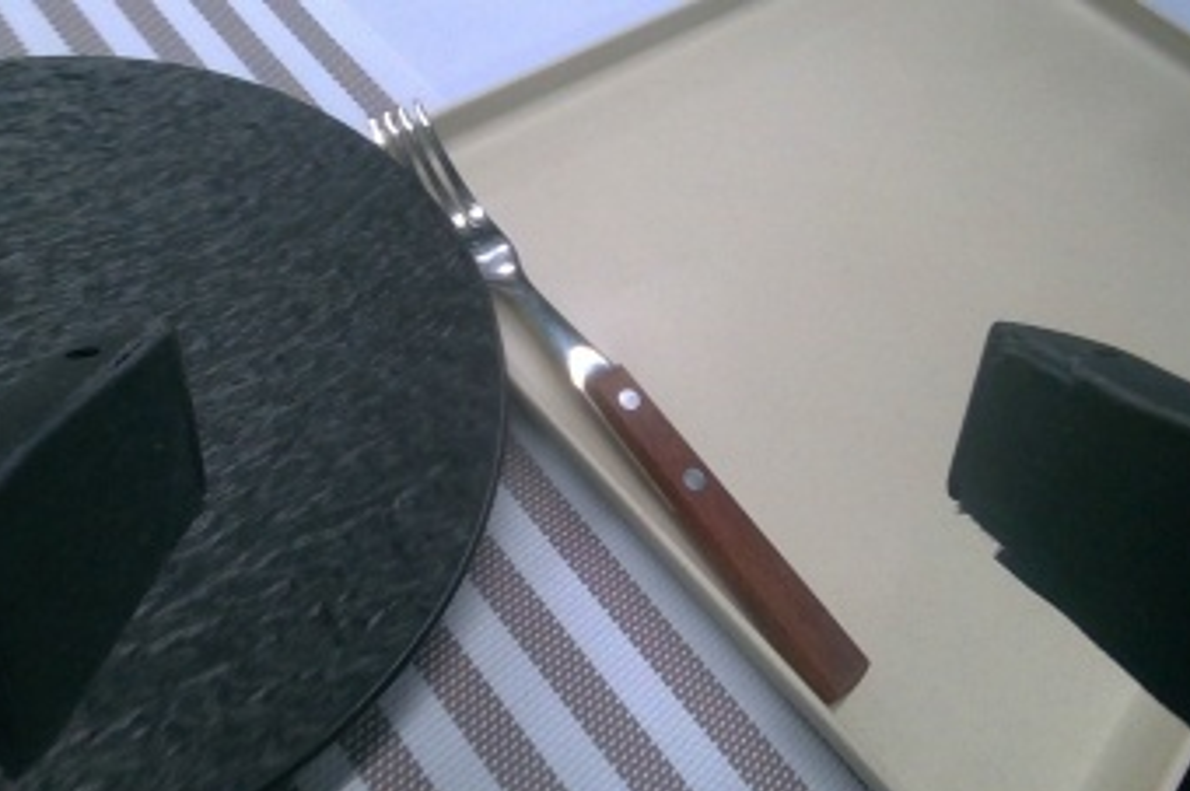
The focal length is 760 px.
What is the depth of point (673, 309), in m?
0.234
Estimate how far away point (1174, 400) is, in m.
0.067
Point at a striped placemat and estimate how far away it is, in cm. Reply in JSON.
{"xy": [575, 719], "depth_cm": 17.6}
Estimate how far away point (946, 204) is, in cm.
28.2
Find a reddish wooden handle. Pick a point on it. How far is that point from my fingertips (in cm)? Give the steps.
Where the fingertips would meet: at (562, 387), depth: about 10.8 cm
Reddish wooden handle: at (782, 607), depth: about 18.4 cm
Ahead = object depth - fingertip depth = 18.4 - 10.8 = 7.6 cm
Right of the fingertips: about 5.7 cm
Down from the fingertips: about 5.0 cm
Straight-line distance = sqrt(ahead^2 + right^2 + down^2) = sqrt(7.6^2 + 5.7^2 + 5.0^2) = 10.7 cm
